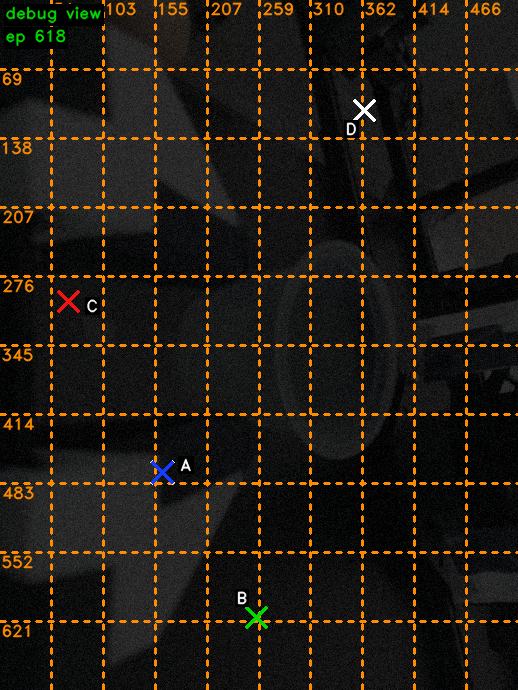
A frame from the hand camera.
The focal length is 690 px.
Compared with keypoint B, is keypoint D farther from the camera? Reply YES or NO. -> YES
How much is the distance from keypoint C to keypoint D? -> about 0.621 m
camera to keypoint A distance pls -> about 0.073 m
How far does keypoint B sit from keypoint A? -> about 0.351 m
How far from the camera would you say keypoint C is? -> about 0.355 m
